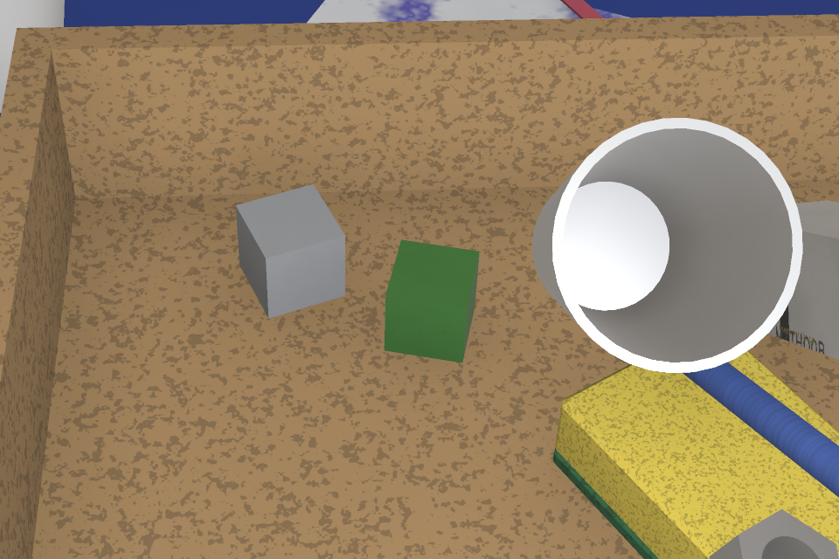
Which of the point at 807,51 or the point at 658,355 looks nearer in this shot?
the point at 658,355

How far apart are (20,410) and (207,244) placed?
0.445 feet

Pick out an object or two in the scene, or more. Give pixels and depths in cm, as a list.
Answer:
- cube (291,251): 54.6 cm
- cup (672,244): 53.2 cm

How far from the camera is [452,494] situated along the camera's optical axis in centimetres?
50.9

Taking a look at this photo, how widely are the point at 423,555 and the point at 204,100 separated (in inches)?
7.71

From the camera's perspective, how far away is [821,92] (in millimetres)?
599

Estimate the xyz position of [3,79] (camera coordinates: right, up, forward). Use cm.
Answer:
(-17.2, 8.2, 63.4)

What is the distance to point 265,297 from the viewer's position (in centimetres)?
56.0

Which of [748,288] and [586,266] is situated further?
[586,266]

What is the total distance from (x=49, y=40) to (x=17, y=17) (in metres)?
0.06

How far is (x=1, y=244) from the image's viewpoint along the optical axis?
0.48 meters

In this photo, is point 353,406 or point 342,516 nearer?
point 342,516

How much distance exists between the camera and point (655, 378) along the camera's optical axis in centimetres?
50.7

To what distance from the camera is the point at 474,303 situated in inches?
22.23

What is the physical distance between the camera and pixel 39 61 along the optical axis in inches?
21.70

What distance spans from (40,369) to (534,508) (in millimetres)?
170

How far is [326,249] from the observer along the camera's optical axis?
1.814 ft

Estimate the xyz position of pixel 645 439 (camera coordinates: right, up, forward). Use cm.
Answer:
(7.2, -5.1, 48.8)
